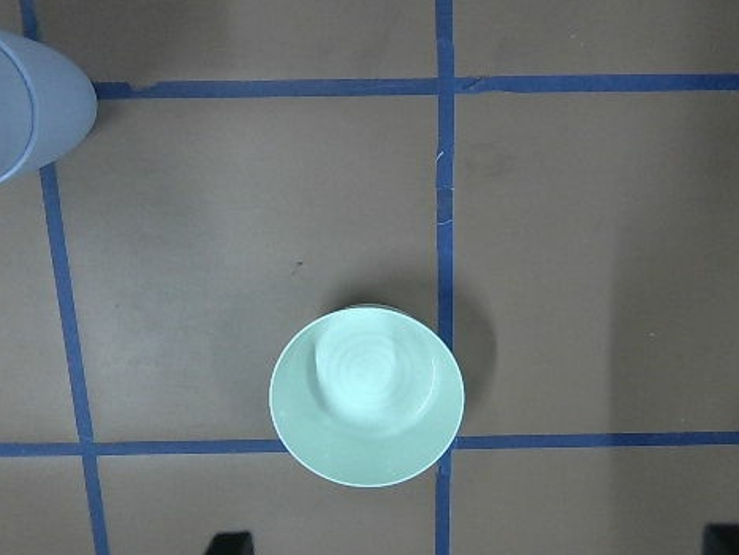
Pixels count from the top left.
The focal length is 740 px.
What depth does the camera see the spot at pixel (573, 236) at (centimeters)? 46cm.
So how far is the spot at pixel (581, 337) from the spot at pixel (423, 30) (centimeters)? 22cm.
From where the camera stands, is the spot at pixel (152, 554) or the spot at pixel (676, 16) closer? The spot at pixel (676, 16).
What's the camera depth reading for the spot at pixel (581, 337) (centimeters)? 48cm.
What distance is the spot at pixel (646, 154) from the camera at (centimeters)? 45cm.
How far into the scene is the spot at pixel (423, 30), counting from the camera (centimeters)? 43cm.
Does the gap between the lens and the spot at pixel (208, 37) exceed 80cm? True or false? False.
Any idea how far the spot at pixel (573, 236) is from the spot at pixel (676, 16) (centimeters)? 14cm.
